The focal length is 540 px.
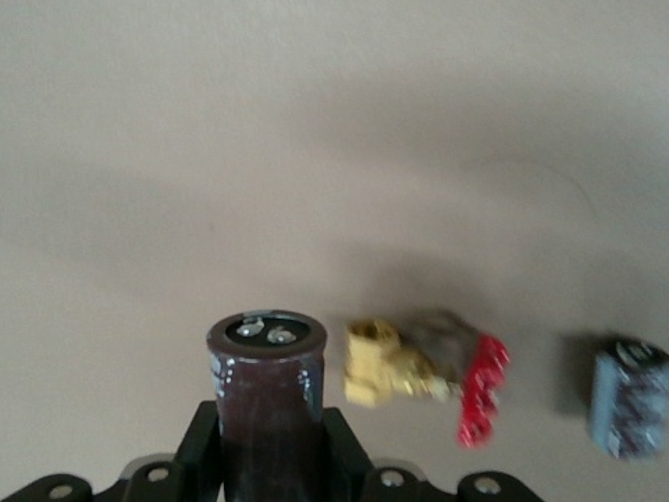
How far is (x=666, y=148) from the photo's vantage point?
9.07 inches

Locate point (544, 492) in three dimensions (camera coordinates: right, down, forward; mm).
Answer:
(112, 129, 293)

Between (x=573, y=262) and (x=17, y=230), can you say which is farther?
(x=17, y=230)

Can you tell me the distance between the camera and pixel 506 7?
220mm

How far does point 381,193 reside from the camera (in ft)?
0.82

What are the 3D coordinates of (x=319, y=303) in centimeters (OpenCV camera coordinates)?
(-0.8, 2.6, 27.1)

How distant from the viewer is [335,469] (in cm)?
12.8

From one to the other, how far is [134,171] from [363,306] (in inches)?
5.15

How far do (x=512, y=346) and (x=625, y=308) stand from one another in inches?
2.09

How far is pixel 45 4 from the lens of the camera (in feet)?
0.78

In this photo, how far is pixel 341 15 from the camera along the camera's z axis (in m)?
0.23

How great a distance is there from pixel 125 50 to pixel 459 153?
0.16m

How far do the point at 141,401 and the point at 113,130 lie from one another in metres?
0.15

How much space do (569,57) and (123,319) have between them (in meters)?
0.25

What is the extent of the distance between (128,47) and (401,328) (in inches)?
7.29

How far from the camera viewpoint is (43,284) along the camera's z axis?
0.934ft

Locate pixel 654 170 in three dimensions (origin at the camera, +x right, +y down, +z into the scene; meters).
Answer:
(0.135, -0.034, 0.234)

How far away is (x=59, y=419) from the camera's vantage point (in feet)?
1.03

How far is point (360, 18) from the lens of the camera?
22.6cm

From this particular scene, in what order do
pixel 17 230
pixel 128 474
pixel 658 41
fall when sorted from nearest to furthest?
pixel 128 474
pixel 658 41
pixel 17 230

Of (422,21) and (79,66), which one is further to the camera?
(79,66)

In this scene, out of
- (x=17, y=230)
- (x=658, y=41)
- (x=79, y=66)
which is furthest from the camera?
(x=17, y=230)

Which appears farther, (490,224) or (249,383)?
(490,224)
